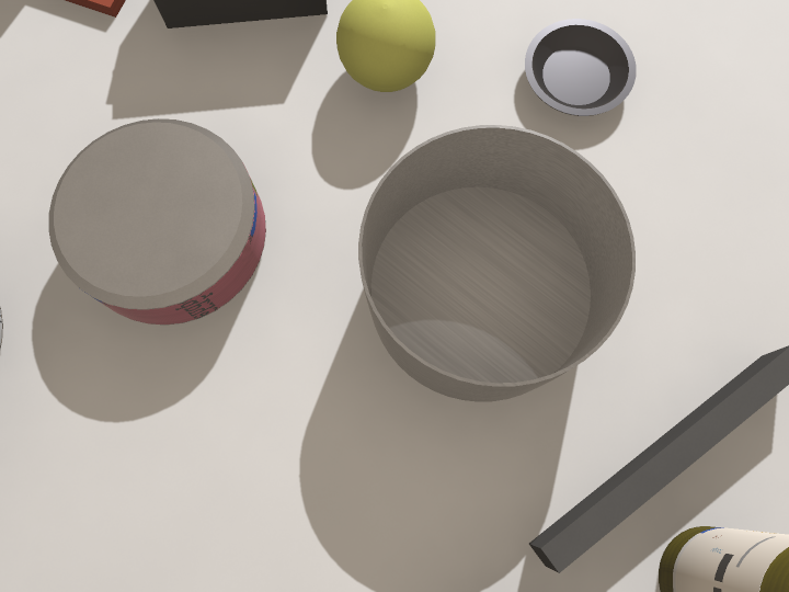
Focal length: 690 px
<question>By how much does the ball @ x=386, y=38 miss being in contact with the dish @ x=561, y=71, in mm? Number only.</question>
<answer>44</answer>
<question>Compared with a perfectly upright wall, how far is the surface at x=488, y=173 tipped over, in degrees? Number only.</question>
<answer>2</answer>
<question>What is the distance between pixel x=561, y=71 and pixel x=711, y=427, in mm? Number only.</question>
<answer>179</answer>
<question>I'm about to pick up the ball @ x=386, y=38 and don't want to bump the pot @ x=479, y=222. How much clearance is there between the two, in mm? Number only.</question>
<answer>49</answer>
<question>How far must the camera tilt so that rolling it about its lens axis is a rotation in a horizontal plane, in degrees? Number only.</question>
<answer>16</answer>
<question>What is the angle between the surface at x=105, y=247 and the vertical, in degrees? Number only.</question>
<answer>90</answer>
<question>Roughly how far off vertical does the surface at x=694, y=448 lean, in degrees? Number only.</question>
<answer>90</answer>
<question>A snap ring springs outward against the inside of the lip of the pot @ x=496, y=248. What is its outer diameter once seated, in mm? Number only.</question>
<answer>99</answer>
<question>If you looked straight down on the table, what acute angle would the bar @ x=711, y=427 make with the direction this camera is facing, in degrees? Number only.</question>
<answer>54</answer>
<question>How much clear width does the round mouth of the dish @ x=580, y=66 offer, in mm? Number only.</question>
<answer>46</answer>
